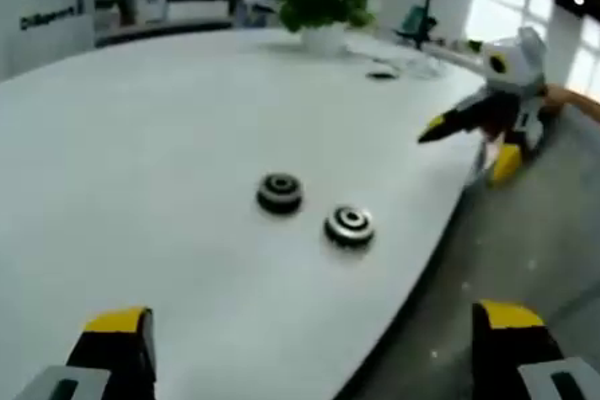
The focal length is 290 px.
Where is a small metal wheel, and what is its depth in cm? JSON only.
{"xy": [281, 195], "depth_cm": 25.6}
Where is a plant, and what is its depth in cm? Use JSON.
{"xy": [317, 0], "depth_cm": 78.3}
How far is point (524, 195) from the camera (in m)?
0.24
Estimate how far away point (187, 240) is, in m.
0.22
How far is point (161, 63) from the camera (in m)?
0.63
